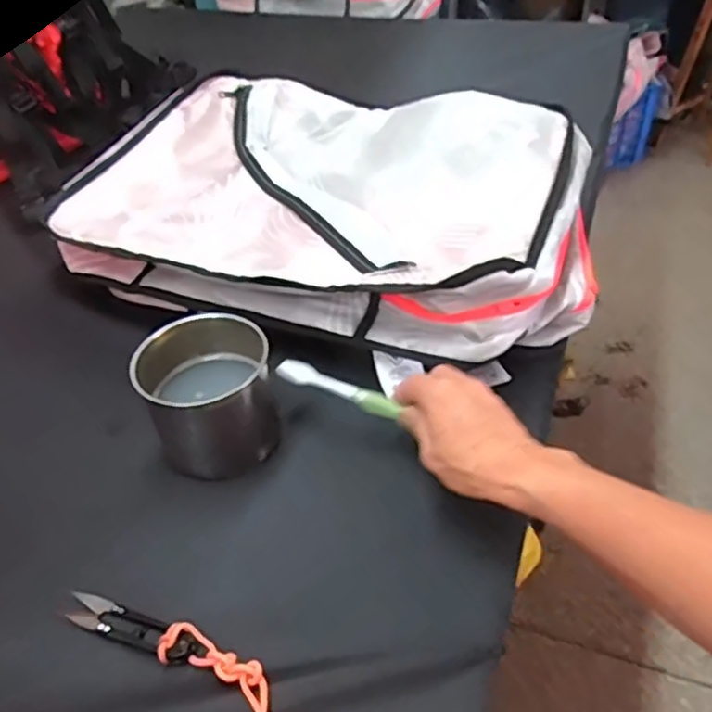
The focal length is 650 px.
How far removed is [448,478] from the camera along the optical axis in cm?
43.8

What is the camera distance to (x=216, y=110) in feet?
2.629

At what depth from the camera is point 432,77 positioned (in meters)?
1.394

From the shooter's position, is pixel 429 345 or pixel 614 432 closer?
pixel 429 345

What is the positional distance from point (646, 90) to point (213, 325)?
213.3 centimetres

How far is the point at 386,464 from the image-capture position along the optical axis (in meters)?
0.553

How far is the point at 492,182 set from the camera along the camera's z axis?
2.156 feet

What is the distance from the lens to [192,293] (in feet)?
2.100

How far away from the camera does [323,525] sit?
54.2cm

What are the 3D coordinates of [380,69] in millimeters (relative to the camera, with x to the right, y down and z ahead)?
(53, -621, 1413)

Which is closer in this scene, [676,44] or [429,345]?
[429,345]

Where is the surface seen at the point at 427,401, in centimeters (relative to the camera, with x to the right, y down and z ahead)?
(5.0, 3.2, 45.7)

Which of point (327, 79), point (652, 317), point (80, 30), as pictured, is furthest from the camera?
point (652, 317)

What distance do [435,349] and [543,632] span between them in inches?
32.68

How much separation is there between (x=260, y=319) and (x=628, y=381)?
1.229 metres

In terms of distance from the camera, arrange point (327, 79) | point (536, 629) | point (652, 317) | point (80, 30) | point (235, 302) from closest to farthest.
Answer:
point (235, 302)
point (80, 30)
point (536, 629)
point (327, 79)
point (652, 317)

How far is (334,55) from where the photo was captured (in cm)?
142.7

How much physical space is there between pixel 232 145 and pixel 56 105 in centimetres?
33.1

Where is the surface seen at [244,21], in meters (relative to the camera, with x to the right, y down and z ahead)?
(-0.272, -0.813, 1.584)

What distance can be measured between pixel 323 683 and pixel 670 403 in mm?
1373

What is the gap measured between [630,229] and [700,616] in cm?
176.9

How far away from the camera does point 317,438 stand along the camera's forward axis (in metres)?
0.571

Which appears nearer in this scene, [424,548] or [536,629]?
[424,548]
